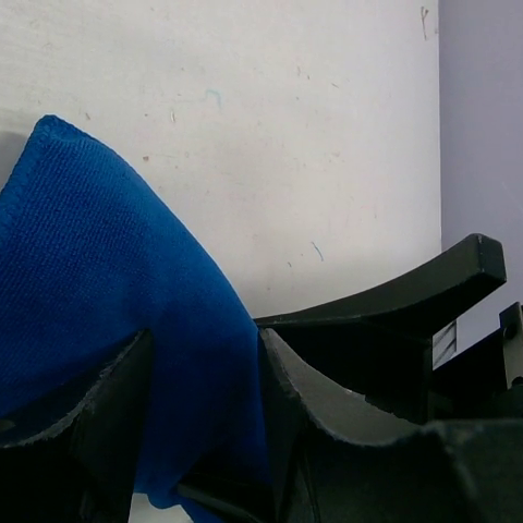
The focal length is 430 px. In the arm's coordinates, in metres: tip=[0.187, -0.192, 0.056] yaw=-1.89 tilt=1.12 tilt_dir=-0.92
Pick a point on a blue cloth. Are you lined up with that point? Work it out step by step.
Blue cloth: at (84, 262)
Going straight down, the gripper lands at: (195, 333)
Offset right in the image ≈ -0.040 m
Offset up in the image ≈ 0.025 m
Image right, in the arm's axes = (cos(yaw), sin(yaw)) = (cos(-1.89), sin(-1.89)) = (-0.314, -0.949)
Image up, in the arm's axes = (-sin(yaw), cos(yaw)) = (0.949, -0.314)
Move = offset right × image right + offset up × image up = -0.040 × (-0.314, -0.949) + 0.025 × (0.949, -0.314) = (0.036, 0.030) m
New position = tip + move = (0.187, -0.192) + (0.036, 0.030) = (0.223, -0.162) m
Length of the move = √(0.036² + 0.030²) = 0.047 m
Lined up (within 0.02 m)? 0.047 ≥ 0.02, so no
